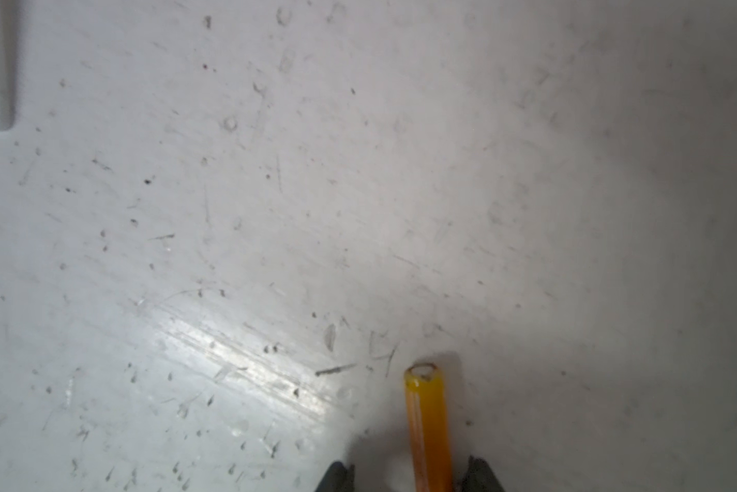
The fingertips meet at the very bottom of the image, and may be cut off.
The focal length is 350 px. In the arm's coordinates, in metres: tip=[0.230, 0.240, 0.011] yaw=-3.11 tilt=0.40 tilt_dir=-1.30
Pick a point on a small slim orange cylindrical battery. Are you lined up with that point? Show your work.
Small slim orange cylindrical battery: pixel (424, 378)
Going straight down, the gripper lands at: (404, 470)
Gap right in the image ≈ 0.006 m
Gap up in the image ≈ 0.027 m
Image right, in the arm's axes = (cos(yaw), sin(yaw)) = (cos(-3.11), sin(-3.11)) = (-1.000, -0.032)
Image up, in the arm's axes = (-sin(yaw), cos(yaw)) = (0.032, -1.000)
Move = gap right * image right + gap up * image up = 0.006 * (-1.000, -0.032) + 0.027 * (0.032, -1.000) = (-0.005, -0.027) m
New position = tip + move = (0.230, 0.240) + (-0.005, -0.027) = (0.225, 0.213) m
Distance to move = sqrt((-0.005)^2 + (-0.027)^2) = 0.027 m
Lined up (within 0.02 m)? 0.027 >= 0.02, so no
